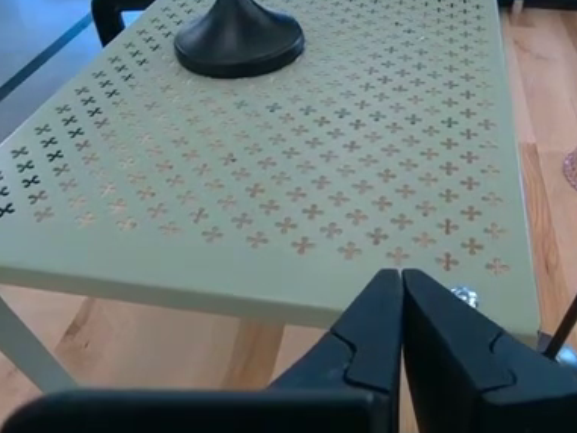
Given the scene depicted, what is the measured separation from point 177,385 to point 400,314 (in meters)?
0.247

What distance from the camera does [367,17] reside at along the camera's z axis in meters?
0.293

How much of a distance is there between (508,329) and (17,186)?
0.628ft

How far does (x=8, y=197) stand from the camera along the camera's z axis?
20.6 centimetres

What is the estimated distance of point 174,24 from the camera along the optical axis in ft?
0.982

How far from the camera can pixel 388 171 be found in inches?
7.83

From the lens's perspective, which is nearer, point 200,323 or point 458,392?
point 458,392

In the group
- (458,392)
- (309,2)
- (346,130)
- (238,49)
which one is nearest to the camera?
(458,392)

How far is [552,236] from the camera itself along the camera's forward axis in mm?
348

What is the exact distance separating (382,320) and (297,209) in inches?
4.42

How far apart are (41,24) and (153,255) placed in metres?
3.438

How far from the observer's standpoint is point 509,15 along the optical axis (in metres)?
0.649

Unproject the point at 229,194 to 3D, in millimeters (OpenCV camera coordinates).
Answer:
(-22, -9, 197)

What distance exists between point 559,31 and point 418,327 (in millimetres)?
676

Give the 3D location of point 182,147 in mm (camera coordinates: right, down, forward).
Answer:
(-44, -30, 219)

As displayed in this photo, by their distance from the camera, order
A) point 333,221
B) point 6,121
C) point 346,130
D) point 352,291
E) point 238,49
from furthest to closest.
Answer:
point 6,121, point 238,49, point 346,130, point 333,221, point 352,291

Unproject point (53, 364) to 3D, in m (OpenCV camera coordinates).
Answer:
(-0.117, 0.074, 0.266)

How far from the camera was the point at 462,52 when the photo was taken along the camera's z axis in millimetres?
260

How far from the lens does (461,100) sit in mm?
230

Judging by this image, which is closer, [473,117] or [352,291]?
[352,291]

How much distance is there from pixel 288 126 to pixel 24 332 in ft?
0.500

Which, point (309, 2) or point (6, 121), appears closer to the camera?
point (309, 2)

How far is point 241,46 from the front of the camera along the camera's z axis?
0.250m
